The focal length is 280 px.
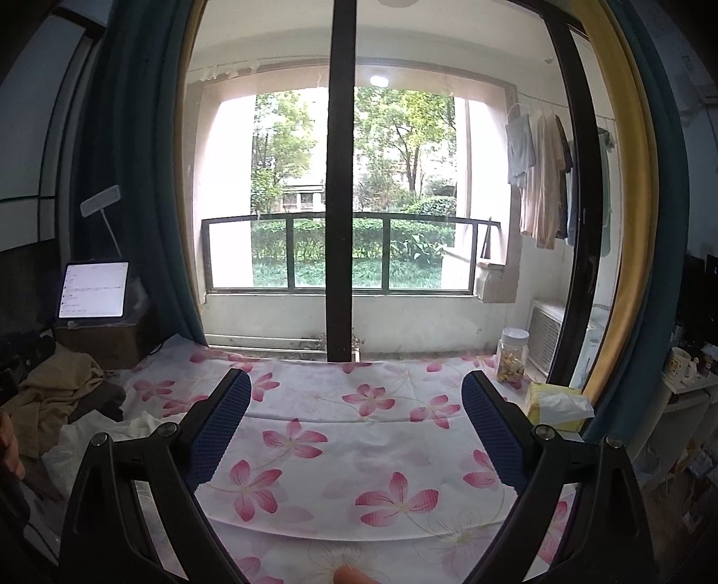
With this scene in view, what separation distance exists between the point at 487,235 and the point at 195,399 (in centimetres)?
227.3

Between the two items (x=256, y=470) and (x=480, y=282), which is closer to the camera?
(x=256, y=470)

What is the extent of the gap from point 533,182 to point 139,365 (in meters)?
1.737

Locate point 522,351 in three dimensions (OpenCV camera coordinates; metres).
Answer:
(0.351, 0.111, 0.506)

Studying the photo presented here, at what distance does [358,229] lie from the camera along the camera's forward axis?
2027mm

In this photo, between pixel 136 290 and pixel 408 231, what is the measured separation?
6.003 ft

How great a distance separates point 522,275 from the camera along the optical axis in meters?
1.944

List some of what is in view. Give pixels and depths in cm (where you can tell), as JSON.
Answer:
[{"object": "clear jar", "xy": [512, 357]}, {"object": "tan garment", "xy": [59, 387]}, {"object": "flowered cloth", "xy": [359, 431], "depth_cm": 42.6}, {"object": "white garment", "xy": [112, 431]}, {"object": "yellow tissue box", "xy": [557, 407], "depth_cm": 35.1}, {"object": "cluttered side table", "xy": [687, 369]}]

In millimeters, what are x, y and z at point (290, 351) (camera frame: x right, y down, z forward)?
(-511, 401, 2049)

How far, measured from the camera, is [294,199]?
6.390ft

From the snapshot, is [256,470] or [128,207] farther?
[128,207]

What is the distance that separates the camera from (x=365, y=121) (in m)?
1.801

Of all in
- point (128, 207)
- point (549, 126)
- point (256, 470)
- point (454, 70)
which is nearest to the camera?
point (256, 470)

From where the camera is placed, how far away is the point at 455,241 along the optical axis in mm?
2082

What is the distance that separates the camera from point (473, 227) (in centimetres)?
203.1

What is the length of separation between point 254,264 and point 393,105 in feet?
5.514

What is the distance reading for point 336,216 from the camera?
64.6 cm

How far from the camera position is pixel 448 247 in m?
2.096
